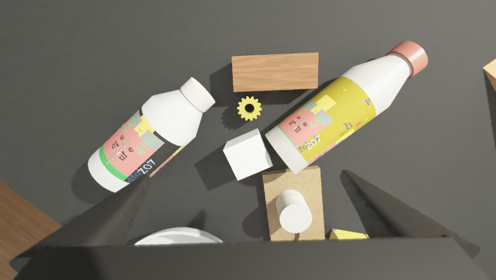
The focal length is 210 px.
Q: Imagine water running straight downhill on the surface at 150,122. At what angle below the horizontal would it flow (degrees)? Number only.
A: 14
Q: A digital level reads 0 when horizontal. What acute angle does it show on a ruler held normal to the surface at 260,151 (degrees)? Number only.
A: 90
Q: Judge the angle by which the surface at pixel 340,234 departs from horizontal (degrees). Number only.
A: 90
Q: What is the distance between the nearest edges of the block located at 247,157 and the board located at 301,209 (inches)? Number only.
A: 0.6
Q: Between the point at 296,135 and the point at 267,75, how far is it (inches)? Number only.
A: 2.3
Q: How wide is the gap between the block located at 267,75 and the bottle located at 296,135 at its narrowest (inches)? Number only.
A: 0.2
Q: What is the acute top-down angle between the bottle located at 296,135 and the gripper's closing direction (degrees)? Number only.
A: 38
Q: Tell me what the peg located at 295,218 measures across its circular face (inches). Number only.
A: 1.2
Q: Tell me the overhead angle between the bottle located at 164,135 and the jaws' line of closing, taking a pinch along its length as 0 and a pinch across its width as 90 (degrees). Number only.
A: 40
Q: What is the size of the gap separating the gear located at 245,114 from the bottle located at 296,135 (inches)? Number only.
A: 0.7
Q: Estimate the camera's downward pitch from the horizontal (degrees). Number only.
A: 78
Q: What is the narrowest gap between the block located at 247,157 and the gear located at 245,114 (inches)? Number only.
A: 0.5
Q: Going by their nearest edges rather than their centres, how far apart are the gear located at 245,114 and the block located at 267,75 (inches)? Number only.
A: 0.2
